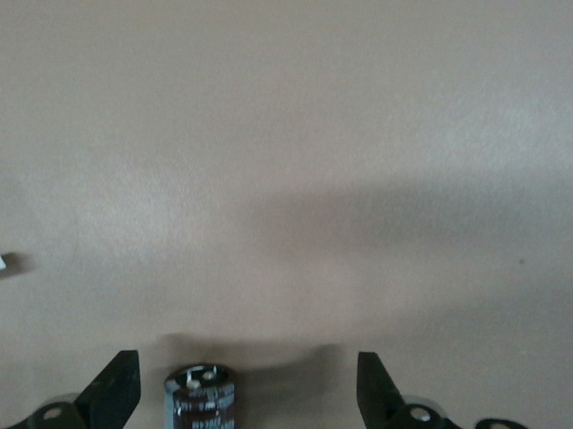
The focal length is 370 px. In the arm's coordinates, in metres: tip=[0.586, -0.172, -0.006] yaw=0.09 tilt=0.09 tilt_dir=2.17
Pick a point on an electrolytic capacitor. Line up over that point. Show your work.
Electrolytic capacitor: at (201, 409)
Going straight down, the gripper lands at: (248, 371)
Error right in the picture ≈ -0.015 m
Error up in the picture ≈ -0.003 m
Picture right, in the arm's axes = (cos(yaw), sin(yaw)) = (cos(0.09), sin(0.09)) = (0.996, 0.090)
Picture up, in the arm's axes = (-sin(yaw), cos(yaw)) = (-0.090, 0.996)
Move = error right * picture right + error up * picture up = -0.015 * (0.996, 0.090) + (-0.003) * (-0.090, 0.996) = (-0.015, -0.004) m
Target = tip + move = (0.586, -0.172) + (-0.015, -0.004) = (0.571, -0.176) m
Length of the move = sqrt((-0.015)^2 + (-0.004)^2) = 0.016 m
Lined up to begin with (within 0.02 m)? 0.016 < 0.02, so yes
